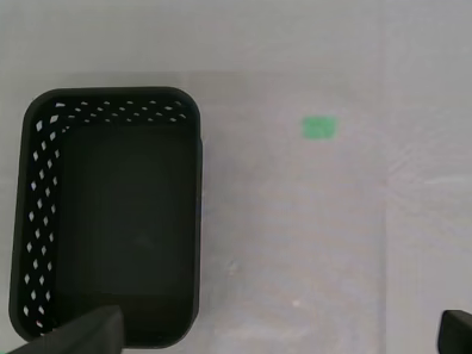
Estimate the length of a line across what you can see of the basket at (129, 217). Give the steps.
Physical size ≈ 14.0 cm
Edge pixels: (15, 214), (199, 219)
Size in the image = √((199 − 15)² + (219 − 214)²) = 184 px
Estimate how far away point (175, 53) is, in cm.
40.9
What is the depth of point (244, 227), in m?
0.39
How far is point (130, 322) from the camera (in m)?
0.38
